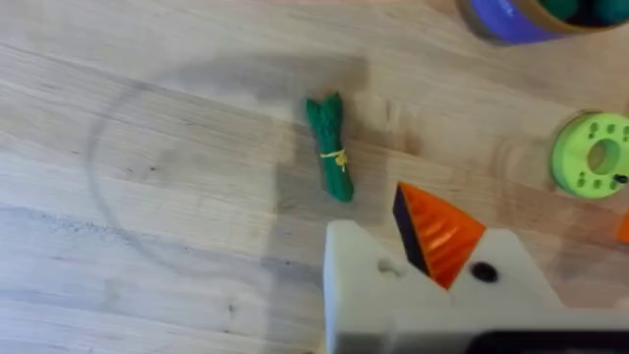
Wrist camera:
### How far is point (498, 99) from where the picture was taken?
It's roughly 36.5 cm from the lens.

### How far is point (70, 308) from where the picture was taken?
It's roughly 35.0 cm from the lens.

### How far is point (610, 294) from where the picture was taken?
It's roughly 43.1 cm from the lens.

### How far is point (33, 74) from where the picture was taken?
It's roughly 30.8 cm from the lens.

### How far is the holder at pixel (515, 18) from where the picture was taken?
It's roughly 27.8 cm from the lens.

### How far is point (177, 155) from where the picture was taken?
It's roughly 33.6 cm from the lens.

